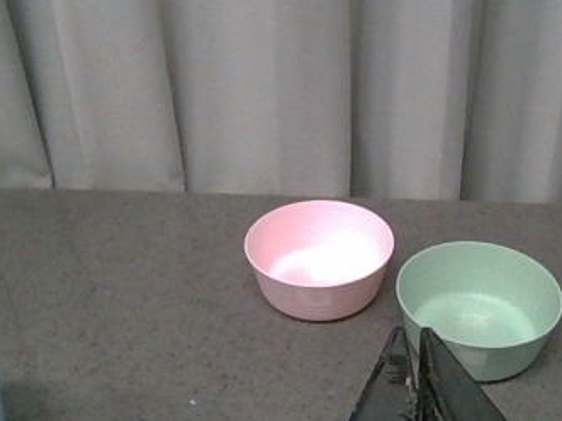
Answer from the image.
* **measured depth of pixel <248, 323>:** 53 centimetres
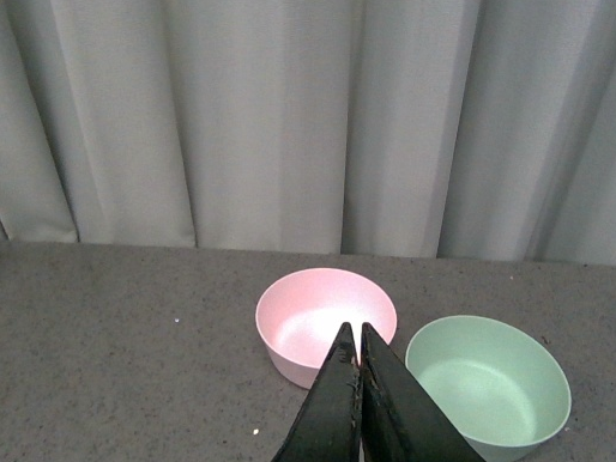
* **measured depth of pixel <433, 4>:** 40 centimetres
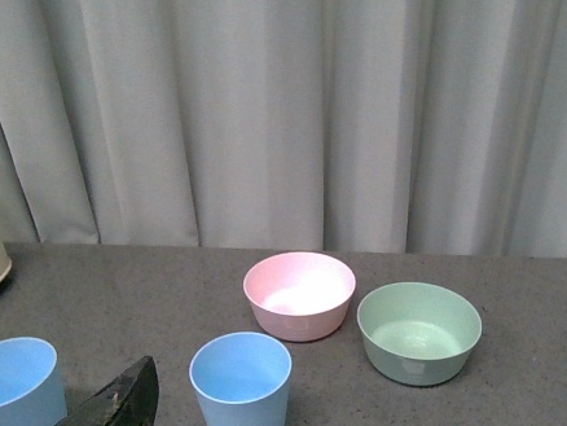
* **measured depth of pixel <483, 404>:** 44 centimetres
